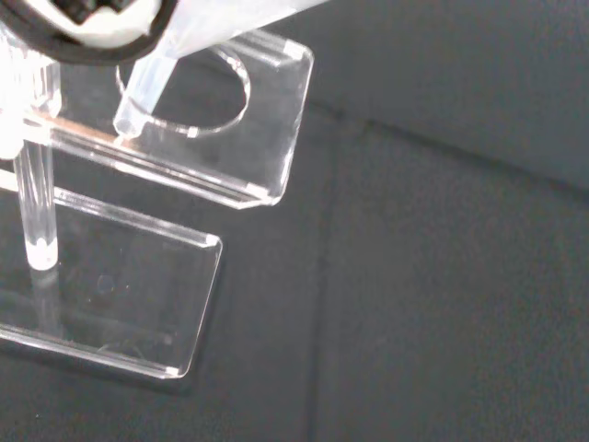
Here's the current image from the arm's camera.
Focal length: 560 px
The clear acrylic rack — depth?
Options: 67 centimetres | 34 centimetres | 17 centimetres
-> 34 centimetres
